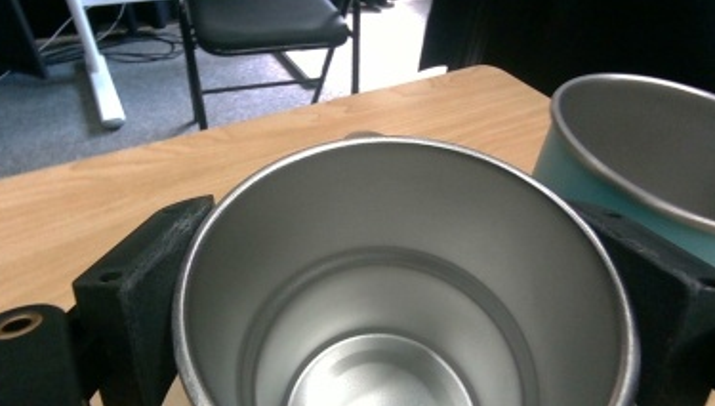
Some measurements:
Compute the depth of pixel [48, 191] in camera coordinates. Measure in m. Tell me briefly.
The z-distance from the camera to pixel [48, 191] is 0.301 m.
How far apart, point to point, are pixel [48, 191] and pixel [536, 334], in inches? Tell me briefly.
Pixel [536, 334] lies at a distance from pixel [48, 191] of about 13.6 in.
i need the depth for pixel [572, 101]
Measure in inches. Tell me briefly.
The camera is separated from pixel [572, 101] by 6.4 in.
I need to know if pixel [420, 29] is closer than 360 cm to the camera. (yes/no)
yes
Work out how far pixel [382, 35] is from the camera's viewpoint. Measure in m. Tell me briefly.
The distance from the camera to pixel [382, 35] is 2.093 m.
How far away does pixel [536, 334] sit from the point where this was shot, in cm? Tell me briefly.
Pixel [536, 334] has a depth from the camera of 8.7 cm.
